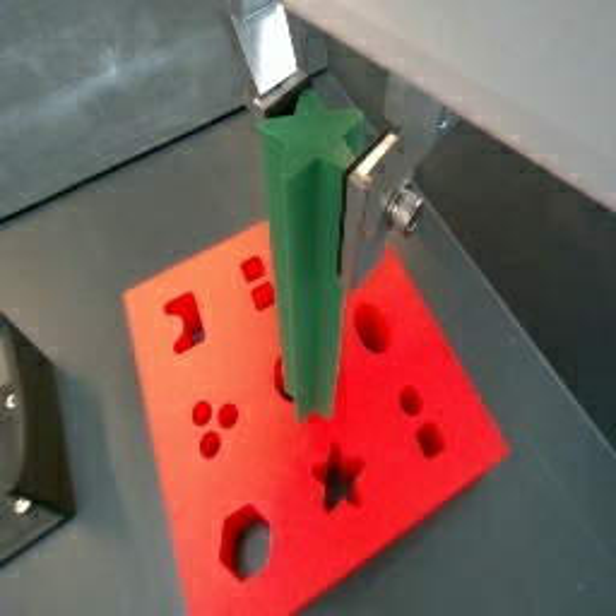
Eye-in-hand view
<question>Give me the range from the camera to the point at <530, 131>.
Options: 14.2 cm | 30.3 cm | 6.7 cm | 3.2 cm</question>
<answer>6.7 cm</answer>
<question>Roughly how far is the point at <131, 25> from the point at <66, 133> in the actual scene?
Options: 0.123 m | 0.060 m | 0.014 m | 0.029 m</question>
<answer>0.123 m</answer>
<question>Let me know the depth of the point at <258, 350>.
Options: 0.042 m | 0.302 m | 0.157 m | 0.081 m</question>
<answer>0.302 m</answer>
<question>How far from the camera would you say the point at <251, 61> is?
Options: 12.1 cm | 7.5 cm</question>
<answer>12.1 cm</answer>
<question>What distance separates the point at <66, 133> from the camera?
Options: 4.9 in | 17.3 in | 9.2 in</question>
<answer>17.3 in</answer>
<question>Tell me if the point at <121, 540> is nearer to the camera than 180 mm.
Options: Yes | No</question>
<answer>No</answer>
